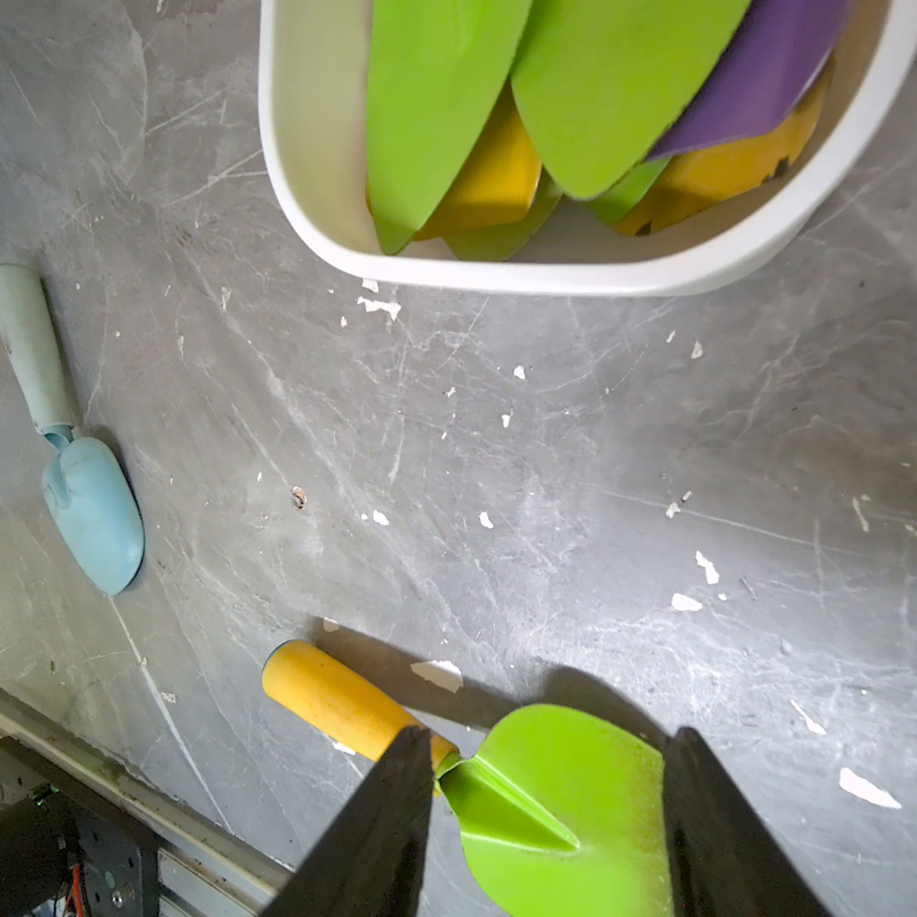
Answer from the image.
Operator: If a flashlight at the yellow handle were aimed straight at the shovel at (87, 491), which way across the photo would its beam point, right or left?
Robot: left
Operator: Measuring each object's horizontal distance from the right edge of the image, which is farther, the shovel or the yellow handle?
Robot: the shovel
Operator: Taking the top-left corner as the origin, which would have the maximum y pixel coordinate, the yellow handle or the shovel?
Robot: the yellow handle
